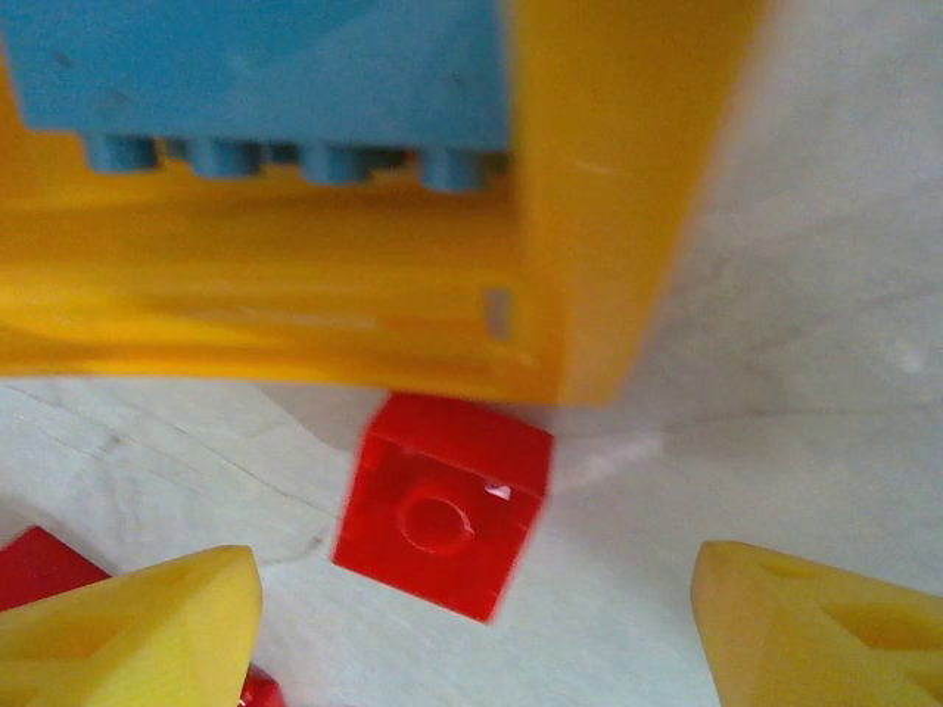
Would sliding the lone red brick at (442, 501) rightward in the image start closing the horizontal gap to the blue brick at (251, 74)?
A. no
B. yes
A

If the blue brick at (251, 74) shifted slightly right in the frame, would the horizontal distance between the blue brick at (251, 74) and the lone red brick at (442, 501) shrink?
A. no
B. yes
B

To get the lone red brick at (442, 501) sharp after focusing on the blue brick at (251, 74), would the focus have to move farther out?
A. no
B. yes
B

